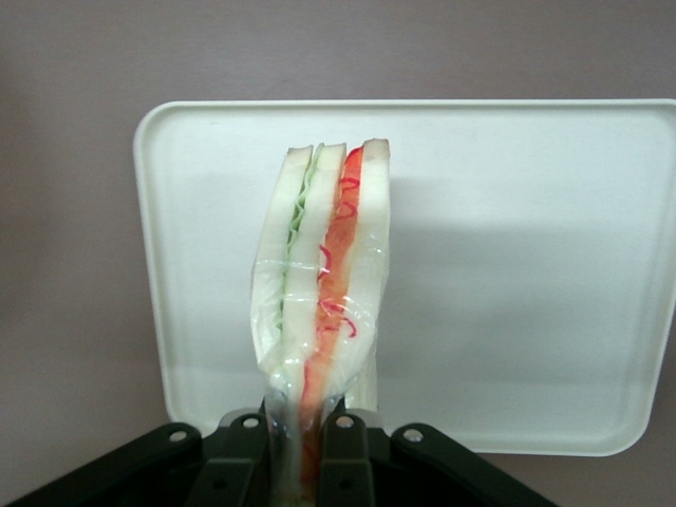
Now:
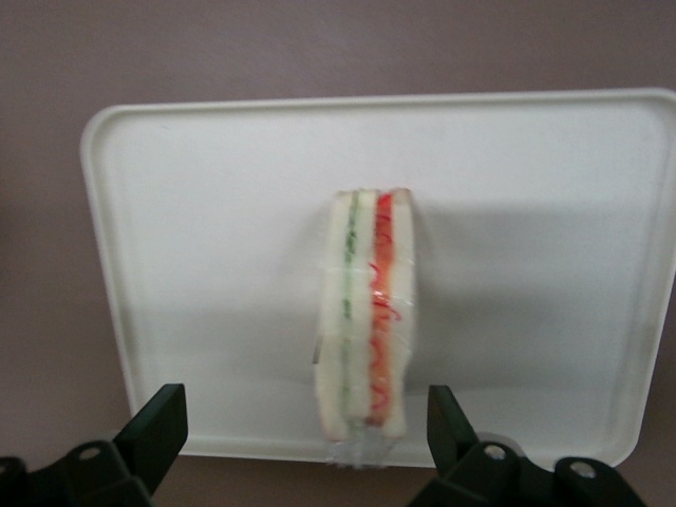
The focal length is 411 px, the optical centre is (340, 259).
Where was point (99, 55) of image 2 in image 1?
[157, 55]
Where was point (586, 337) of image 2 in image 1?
[601, 326]
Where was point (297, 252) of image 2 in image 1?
hidden
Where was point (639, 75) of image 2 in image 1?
[654, 86]
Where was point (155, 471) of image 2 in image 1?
on the gripper
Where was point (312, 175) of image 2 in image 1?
hidden
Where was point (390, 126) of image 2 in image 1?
[426, 127]
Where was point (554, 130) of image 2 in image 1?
[575, 134]
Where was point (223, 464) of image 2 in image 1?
hidden
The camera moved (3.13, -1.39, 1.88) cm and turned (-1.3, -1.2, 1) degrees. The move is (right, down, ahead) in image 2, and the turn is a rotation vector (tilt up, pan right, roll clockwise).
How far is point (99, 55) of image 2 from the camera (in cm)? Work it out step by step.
Same point in image 1: (157, 55)
Lens distortion: small
Without the rotation = (157, 55) rotated by (1.3, 1.2, -1) degrees = (162, 48)
Shift in x = 162 − 99 = 63 px
Pixels from centre = 162 − 340 = -178 px
Depth = (focal length × move right − pixels from centre × move ahead) / shift = (411 × 3.13 − (-178) × 1.88) / 63 = (1286.43 − (-334.64)) / 63 = 1621.07 / 63 = 25.7 cm
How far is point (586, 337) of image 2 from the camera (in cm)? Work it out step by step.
Same point in image 1: (601, 326)
Lens distortion: small
Without the rotation = (601, 326) rotated by (1.3, 1.2, -1) degrees = (613, 313)
Shift in x = 613 − 586 = 27 px
Pixels from centre = 613 − 340 = 273 px
Depth = (focal length × move right − pixels from centre × move ahead) / shift = (411 × 3.13 − 273 × 1.88) / 27 = (1286.43 − 513.24) / 27 = 773.19 / 27 = 28.6 cm
